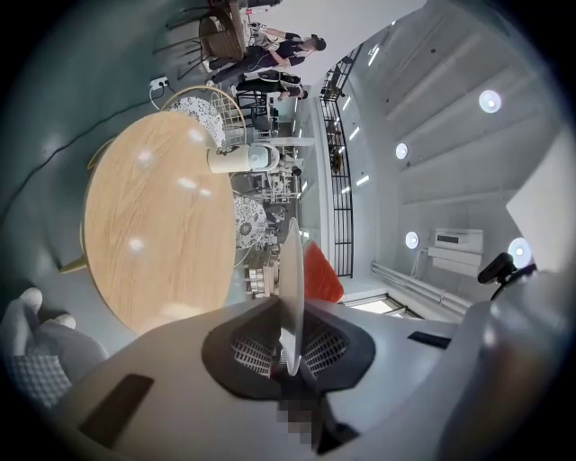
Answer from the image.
(1) is the spot at (173,192) further away than 14 centimetres from cam
True or false?
Solution: true
(2) Farther one, the watermelon slice seen at (319,274) or the white plate seen at (294,270)?
Solution: the watermelon slice
(3) What's the spatial distance between the watermelon slice seen at (319,274) and the white plate seen at (294,270)? A rough figure will do.
Solution: 4 centimetres
